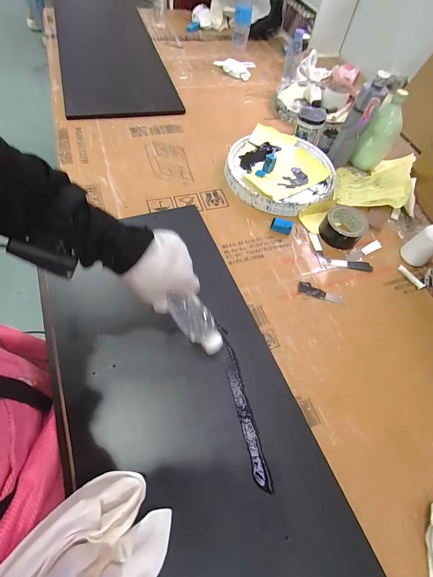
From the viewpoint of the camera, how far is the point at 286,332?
1.796 feet

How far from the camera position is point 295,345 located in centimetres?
53.5

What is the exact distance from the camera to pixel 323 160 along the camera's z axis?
0.77m

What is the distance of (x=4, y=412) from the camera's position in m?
0.34

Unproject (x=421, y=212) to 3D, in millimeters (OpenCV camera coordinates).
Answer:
(539, -201, 739)

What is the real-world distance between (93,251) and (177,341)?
0.23 meters

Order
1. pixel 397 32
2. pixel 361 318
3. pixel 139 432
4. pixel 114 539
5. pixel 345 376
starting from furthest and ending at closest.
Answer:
pixel 397 32
pixel 361 318
pixel 345 376
pixel 139 432
pixel 114 539

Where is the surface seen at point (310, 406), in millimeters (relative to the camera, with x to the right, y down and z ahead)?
(163, 204, 483)

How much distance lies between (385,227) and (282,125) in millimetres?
444

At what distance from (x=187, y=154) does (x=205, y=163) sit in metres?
0.06

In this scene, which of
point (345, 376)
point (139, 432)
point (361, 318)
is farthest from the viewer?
point (361, 318)

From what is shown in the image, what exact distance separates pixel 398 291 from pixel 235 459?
488 millimetres

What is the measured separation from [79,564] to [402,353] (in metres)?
0.59

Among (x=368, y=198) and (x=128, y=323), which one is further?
(x=368, y=198)

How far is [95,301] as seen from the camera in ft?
1.74

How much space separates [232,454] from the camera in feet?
1.36

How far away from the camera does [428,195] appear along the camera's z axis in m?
0.71

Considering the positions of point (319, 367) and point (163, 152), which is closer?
point (319, 367)

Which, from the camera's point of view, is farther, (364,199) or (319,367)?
(364,199)

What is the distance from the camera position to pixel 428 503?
41.5 cm

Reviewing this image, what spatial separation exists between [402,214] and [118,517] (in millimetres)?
858

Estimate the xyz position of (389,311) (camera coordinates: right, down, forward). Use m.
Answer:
(0.363, 0.047, 0.589)

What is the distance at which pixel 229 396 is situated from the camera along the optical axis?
455 millimetres
